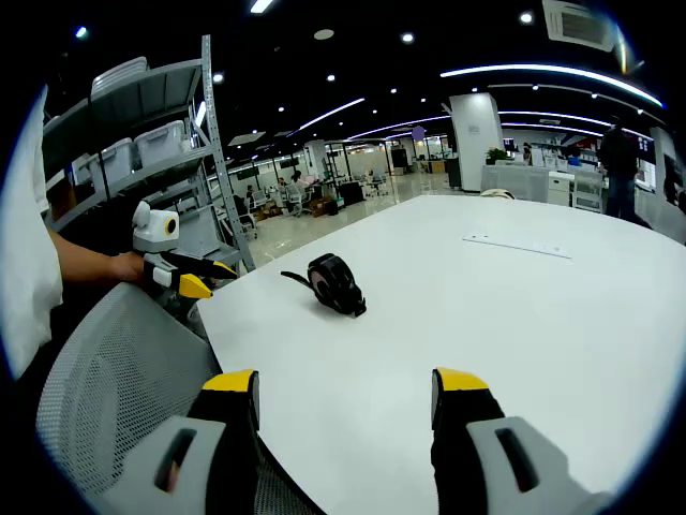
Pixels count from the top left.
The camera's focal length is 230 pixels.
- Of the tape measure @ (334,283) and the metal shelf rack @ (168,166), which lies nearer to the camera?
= tape measure
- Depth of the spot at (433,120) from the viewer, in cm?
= 489.1
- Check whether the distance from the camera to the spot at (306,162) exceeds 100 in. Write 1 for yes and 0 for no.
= 1
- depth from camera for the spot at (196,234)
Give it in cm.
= 101.5
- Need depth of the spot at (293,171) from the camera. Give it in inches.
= 217.6
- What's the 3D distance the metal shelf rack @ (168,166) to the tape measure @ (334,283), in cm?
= 94.6
